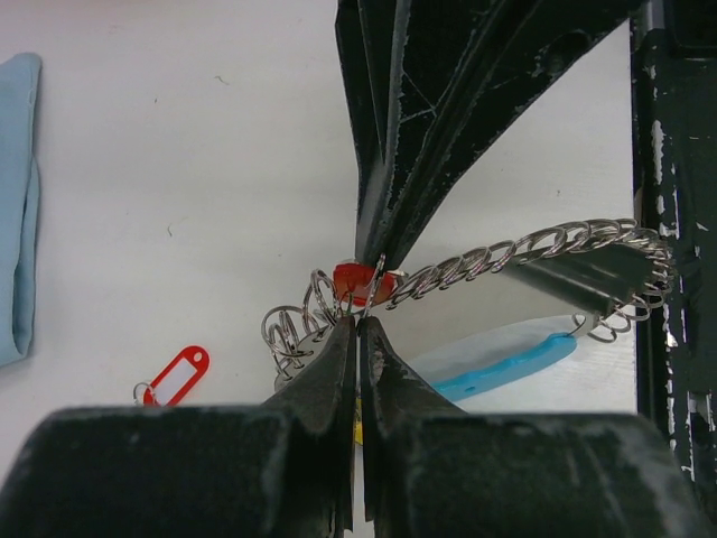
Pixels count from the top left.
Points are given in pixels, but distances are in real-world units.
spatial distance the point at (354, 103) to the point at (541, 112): 0.213 meters
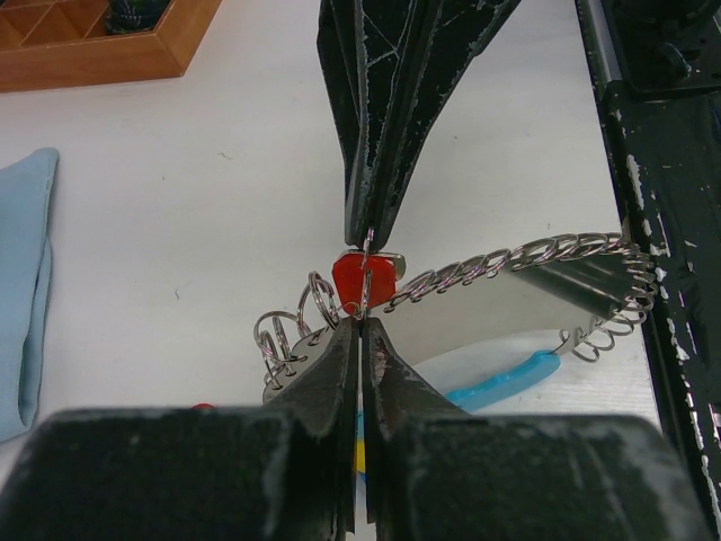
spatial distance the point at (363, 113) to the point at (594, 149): 0.262 meters
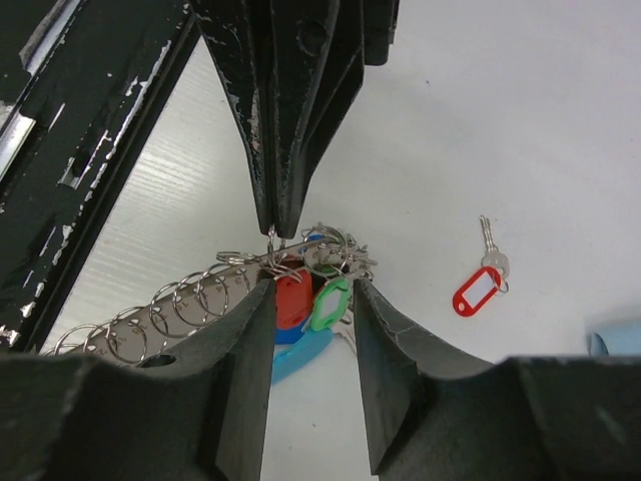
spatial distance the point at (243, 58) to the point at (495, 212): 0.267 meters
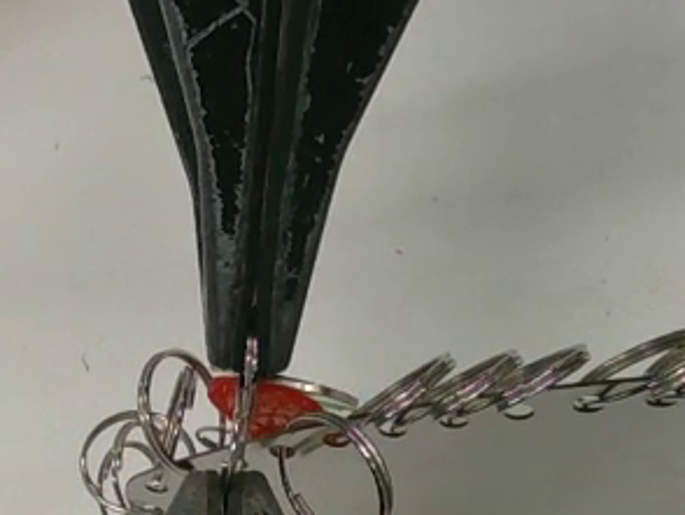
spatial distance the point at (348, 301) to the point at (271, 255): 0.175 meters
